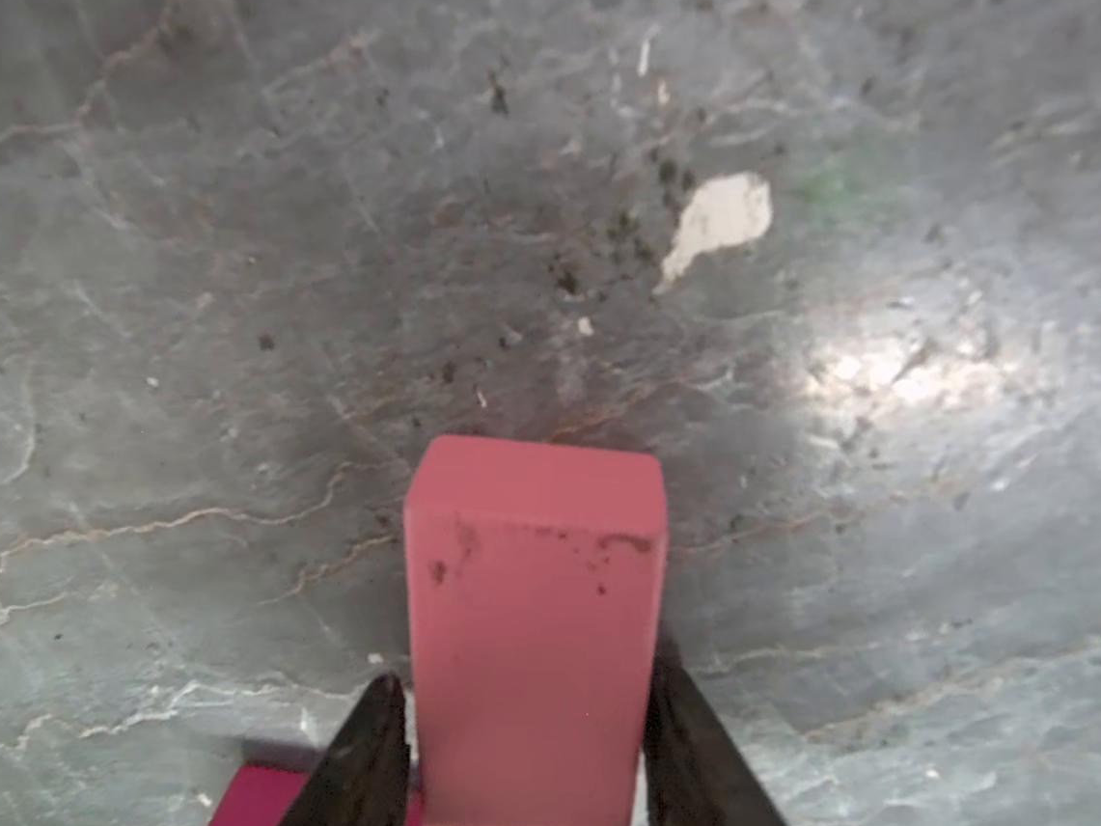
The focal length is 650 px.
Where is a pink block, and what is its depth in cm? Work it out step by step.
Location: (549, 571)
Edge pixels: (412, 657), (649, 680)
Span in pixels = √((649 - 412)² + (680 - 657)²) = 238 px
Physical span ≈ 2.8 cm
Depth = focal length · physical span / span in pixels = 650 · 2.8 / 238 = 7.6 cm
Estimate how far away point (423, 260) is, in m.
0.075
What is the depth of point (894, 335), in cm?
7.2
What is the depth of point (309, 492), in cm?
8.9
